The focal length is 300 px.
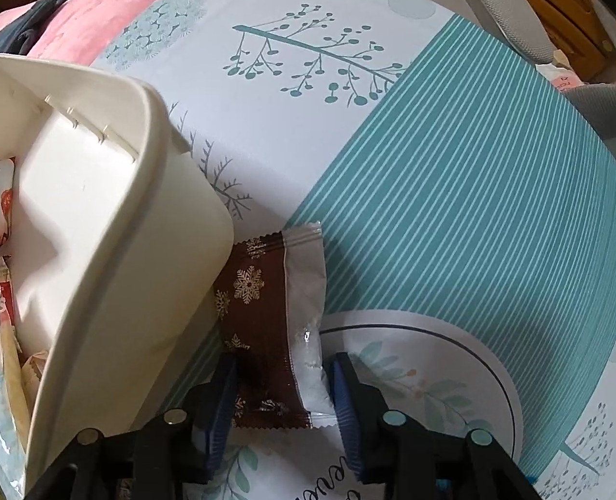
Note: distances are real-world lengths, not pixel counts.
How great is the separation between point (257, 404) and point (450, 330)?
79 millimetres

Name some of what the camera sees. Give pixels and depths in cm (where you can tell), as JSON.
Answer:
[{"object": "brown snack packet", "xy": [262, 326], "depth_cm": 10.2}, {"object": "cream bin", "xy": [127, 249]}, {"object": "teal-striped tablecloth", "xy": [451, 210], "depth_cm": 10.9}]

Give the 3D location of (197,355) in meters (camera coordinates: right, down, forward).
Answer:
(-0.046, 0.043, 0.113)

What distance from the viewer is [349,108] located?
0.379 ft

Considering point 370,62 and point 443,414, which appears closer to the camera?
point 443,414

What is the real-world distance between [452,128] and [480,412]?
0.401 feet

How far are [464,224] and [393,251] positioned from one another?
0.034 meters

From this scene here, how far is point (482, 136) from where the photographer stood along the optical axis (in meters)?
0.114

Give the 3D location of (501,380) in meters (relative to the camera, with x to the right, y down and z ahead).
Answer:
(0.085, 0.052, 0.099)

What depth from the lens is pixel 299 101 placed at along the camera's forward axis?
0.116 meters

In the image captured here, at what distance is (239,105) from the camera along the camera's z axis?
0.117 m

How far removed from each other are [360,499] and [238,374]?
0.078m

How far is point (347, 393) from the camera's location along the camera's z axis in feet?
0.271

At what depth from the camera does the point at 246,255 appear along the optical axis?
0.108m

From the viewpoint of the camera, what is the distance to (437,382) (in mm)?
100

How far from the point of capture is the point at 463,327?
103 millimetres
